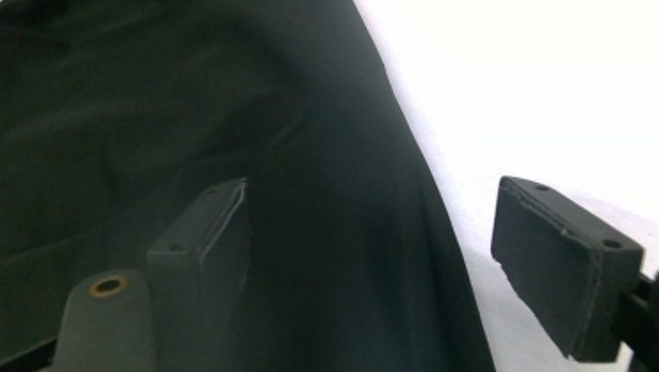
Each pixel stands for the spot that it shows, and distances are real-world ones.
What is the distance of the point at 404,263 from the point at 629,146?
0.096 meters

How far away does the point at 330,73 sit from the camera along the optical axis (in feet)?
0.528

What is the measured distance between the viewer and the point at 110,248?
14.1 cm

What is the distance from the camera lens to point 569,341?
0.069m

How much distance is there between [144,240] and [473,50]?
15.1 cm

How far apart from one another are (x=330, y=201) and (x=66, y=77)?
0.512ft

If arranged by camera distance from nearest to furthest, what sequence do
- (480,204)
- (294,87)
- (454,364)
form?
(454,364) < (480,204) < (294,87)

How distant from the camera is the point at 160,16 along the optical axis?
198 millimetres

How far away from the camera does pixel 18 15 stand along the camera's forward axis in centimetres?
21.5

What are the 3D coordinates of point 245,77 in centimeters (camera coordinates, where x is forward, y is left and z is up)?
(17.0, 3.7, 4.8)

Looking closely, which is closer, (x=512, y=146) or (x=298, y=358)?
(x=298, y=358)

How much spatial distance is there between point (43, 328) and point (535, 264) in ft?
0.485

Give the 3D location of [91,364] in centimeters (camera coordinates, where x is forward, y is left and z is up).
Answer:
(4.9, 3.0, -2.2)

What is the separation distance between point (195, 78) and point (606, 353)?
0.568 ft

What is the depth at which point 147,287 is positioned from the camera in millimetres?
64

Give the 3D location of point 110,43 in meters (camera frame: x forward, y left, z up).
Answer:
(0.196, 0.112, 0.073)

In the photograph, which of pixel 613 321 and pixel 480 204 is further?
pixel 480 204

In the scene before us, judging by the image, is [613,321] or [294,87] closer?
[613,321]

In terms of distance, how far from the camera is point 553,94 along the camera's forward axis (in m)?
0.147

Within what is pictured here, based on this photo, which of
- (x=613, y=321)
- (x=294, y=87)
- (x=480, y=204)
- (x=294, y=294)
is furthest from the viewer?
(x=294, y=87)

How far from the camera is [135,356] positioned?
0.050 metres

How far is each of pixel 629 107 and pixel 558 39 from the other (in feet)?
0.131

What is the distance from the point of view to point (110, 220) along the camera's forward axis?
0.486 ft
